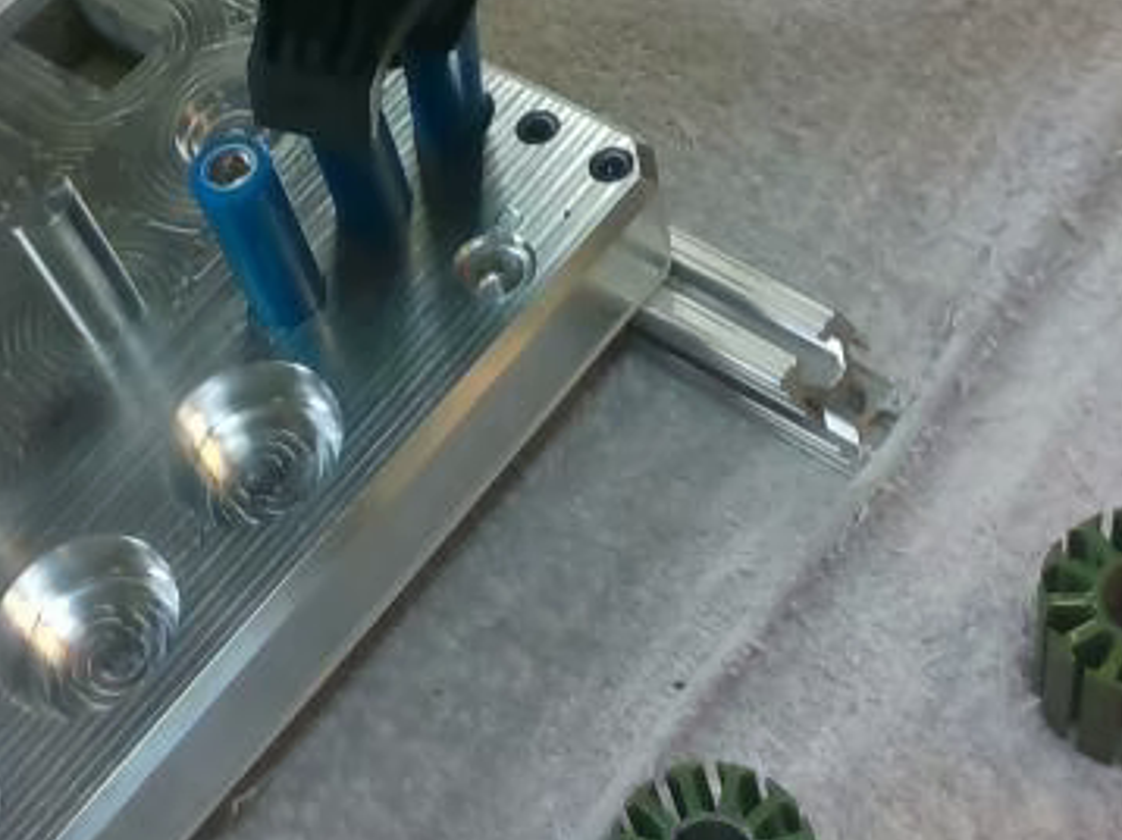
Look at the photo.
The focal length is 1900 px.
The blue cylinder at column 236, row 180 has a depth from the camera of 15 in.
